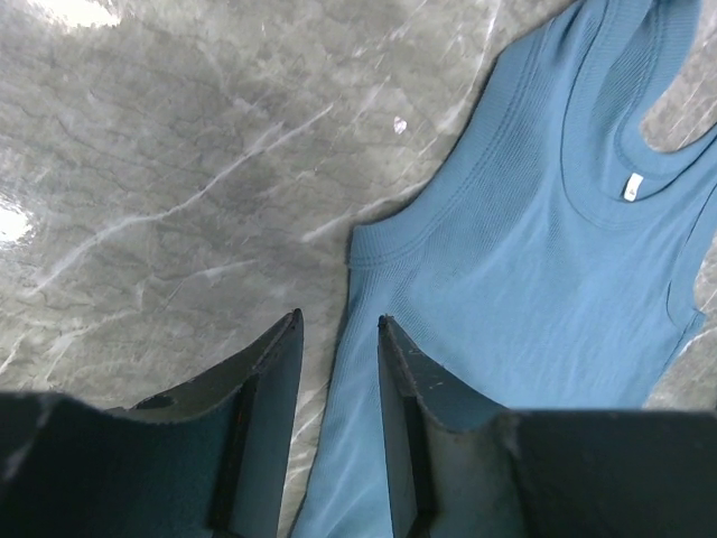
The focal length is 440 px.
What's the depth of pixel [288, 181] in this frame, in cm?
18.2 centimetres
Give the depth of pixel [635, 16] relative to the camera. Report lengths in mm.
201 millimetres
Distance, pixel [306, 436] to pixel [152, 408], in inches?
7.3 inches
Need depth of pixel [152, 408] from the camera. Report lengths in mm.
69 millimetres
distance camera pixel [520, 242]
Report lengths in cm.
26.1 centimetres
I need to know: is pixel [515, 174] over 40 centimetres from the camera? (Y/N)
N
